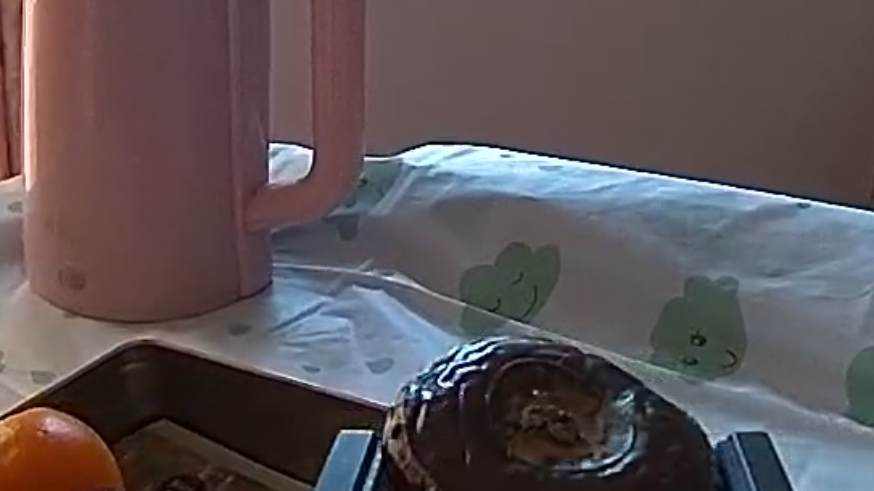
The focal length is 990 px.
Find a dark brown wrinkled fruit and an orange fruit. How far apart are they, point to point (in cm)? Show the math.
Dark brown wrinkled fruit: pixel (554, 485), depth ≈ 10.6 cm
Orange fruit: pixel (36, 462), depth ≈ 16.4 cm
Offset across the image ≈ 9.8 cm
Depth offset = 16.4 - 10.6 = 5.8 cm
Total distance = √(offset across the image² + depth offset²) = √(9.8² + 5.8²) = 11.4 cm
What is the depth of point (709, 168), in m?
1.97
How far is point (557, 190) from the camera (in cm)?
50.5
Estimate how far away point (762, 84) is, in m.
2.02
